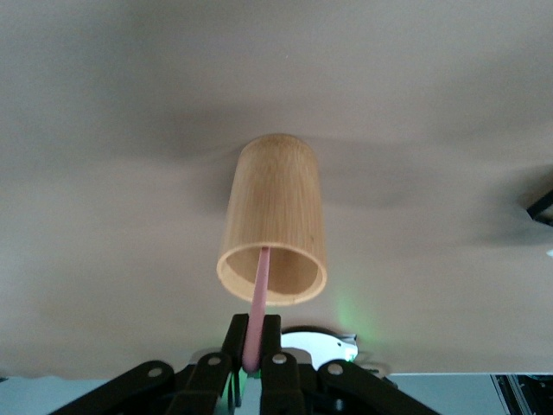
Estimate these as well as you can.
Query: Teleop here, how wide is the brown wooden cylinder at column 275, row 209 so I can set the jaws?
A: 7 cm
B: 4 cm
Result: A: 7 cm
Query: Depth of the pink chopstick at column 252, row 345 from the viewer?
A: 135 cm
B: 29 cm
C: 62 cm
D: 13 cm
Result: D: 13 cm
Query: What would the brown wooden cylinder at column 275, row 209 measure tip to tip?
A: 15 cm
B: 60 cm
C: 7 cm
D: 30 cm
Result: A: 15 cm
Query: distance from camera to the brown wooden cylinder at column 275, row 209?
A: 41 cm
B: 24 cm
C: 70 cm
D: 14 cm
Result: B: 24 cm
